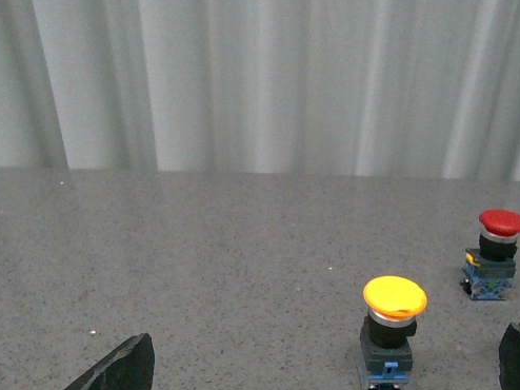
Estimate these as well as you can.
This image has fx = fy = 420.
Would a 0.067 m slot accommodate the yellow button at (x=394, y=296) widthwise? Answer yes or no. Yes.
